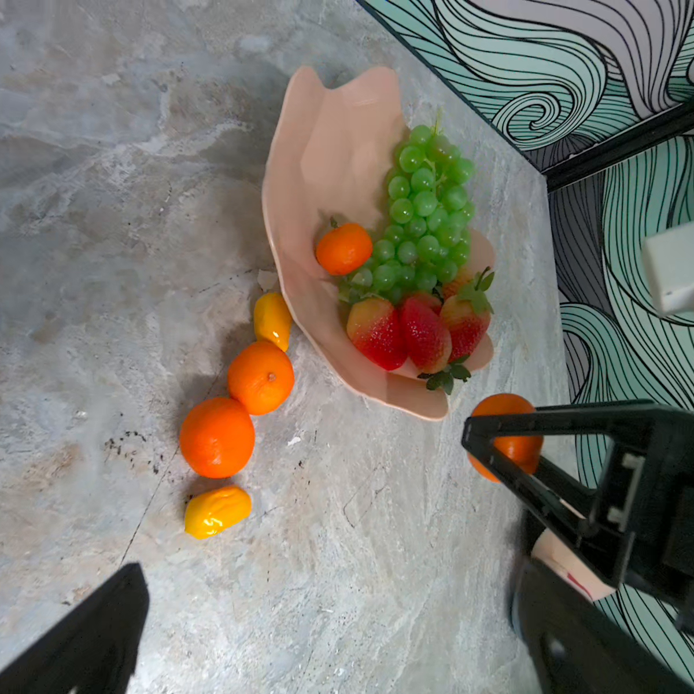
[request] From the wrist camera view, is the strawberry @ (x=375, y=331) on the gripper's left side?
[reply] No.
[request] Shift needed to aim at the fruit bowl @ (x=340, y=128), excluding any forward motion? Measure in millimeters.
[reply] 9 millimetres to the right and 100 millimetres up.
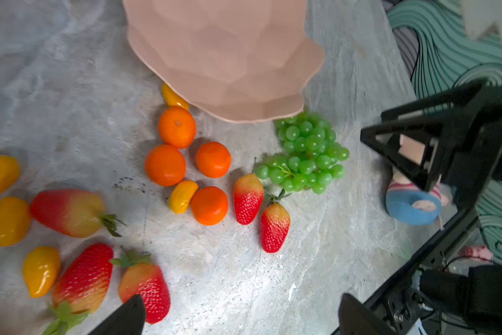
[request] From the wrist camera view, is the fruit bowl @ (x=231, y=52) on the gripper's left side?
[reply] Yes.
